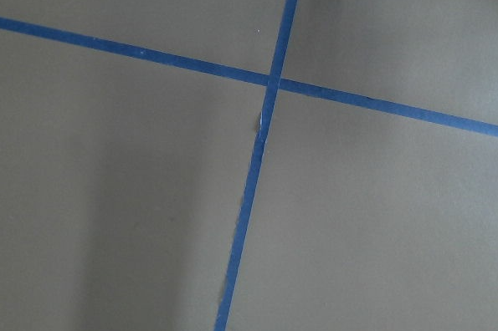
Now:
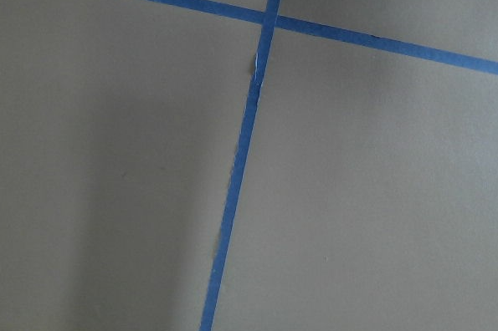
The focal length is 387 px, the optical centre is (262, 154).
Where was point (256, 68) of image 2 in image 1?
[261, 126]
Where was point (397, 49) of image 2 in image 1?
[390, 110]
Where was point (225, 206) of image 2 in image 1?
[231, 254]
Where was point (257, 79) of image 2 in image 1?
[261, 136]
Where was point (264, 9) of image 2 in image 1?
[268, 72]
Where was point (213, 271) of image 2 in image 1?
[219, 316]
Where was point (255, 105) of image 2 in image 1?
[260, 160]
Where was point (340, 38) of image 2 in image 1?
[338, 99]
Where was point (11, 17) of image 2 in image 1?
[32, 78]
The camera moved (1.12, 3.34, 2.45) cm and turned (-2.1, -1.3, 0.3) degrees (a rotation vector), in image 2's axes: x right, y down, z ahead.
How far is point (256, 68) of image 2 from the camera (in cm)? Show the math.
Same point in image 1: (261, 126)
Lens distortion: small
Without the rotation = (261, 126) rotated by (2.1, 1.3, -0.3) degrees = (270, 112)
Shift in y = 112 - 68 = 44 px
Pixels from centre = 112 - 154 = -42 px
Depth = (focal length · move down - pixels from centre · move ahead) / shift = (387 · 3.34 - (-42) · 2.45) / 44 = (1292.58 - (-102.9)) / 44 = 1395.48 / 44 = 31.7 cm
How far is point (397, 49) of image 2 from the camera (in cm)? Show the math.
Same point in image 1: (390, 110)
Lens distortion: small
Without the rotation = (390, 110) rotated by (2.1, 1.3, -0.3) degrees = (400, 94)
Shift in y = 94 - 49 = 45 px
Pixels from centre = 94 - 154 = -60 px
Depth = (focal length · move down - pixels from centre · move ahead) / shift = (387 · 3.34 - (-60) · 2.45) / 45 = (1292.58 - (-147)) / 45 = 1439.58 / 45 = 32.0 cm
